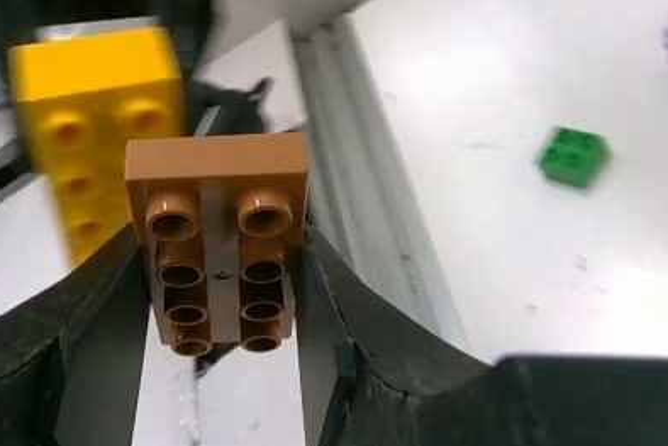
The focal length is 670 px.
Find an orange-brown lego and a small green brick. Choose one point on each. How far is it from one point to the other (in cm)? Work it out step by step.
Orange-brown lego: pixel (217, 200), depth ≈ 11.6 cm
Small green brick: pixel (575, 155), depth ≈ 42.8 cm
Difference across the image ≈ 21.7 cm
Depth difference = 42.8 - 11.6 = 31.2 cm
Total distance = sqrt(difference across the image^2 + depth difference^2) = sqrt(21.7^2 + 31.2^2) = 38.0 cm
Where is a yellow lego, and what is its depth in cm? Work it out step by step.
Position in the image: (95, 92)
Edge pixels: (35, 158), (184, 117)
Size in the image = sqrt((184 - 35)^2 + (158 - 117)^2) = 155 px
Actual size ≈ 3.3 cm
Depth = focal length * actual size / size in the image = 670 * 3.3 / 155 = 14.3 cm
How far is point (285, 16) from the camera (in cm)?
77.6
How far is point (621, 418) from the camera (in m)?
0.032
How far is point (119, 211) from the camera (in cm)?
15.8
